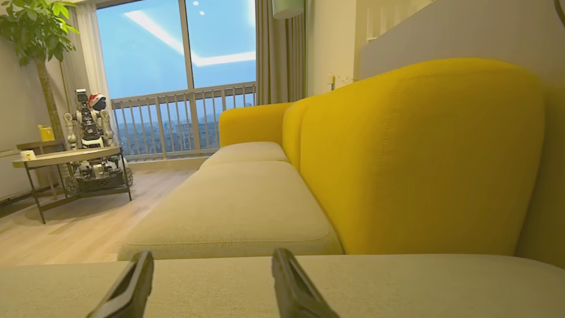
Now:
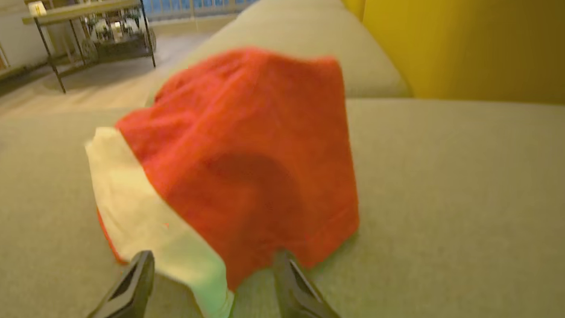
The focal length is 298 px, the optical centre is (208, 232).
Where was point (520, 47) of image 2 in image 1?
[413, 211]
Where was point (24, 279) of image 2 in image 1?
out of view
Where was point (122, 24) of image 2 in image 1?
[103, 165]
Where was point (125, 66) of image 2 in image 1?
[104, 199]
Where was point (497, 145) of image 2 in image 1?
[398, 309]
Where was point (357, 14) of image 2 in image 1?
[296, 164]
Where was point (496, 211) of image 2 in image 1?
out of view
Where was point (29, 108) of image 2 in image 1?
[7, 238]
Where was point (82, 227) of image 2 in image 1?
out of view
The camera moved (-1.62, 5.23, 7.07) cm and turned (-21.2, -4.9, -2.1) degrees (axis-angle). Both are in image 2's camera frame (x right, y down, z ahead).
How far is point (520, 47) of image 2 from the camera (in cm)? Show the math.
Match in image 1: (413, 211)
Lens distortion: too large to triangulate
Estimated depth ≈ 40.8 cm
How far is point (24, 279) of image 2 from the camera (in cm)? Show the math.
Match in image 1: out of view, so can't triangulate
Estimated depth ≈ 21.5 cm
